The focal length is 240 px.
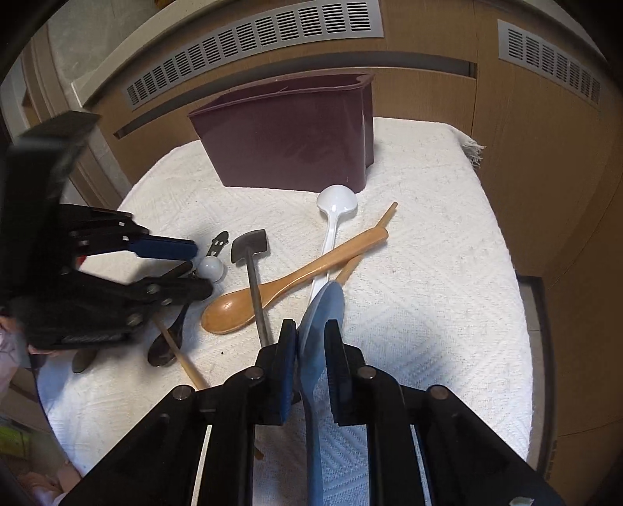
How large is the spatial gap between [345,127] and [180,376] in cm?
22.2

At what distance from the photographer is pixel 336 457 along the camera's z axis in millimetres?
96

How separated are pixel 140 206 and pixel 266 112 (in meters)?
0.273

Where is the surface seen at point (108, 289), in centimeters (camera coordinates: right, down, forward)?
(-11.3, 1.4, 9.9)

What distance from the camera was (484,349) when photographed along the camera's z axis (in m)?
0.112

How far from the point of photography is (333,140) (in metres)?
0.176

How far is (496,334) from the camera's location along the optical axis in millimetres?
115

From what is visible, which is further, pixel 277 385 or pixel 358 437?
pixel 358 437

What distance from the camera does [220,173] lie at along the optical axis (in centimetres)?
25.5

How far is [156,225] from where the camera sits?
0.847 ft

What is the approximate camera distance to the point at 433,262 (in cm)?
15.8

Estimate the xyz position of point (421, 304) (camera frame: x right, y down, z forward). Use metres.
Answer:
(0.071, 0.026, 0.141)

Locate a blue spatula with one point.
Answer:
(322,311)

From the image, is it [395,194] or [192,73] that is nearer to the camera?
[395,194]

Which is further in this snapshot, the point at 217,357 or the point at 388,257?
the point at 388,257

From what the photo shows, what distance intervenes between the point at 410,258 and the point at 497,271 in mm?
73

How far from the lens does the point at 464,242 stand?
16.1cm

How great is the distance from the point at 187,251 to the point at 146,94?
19.85 inches
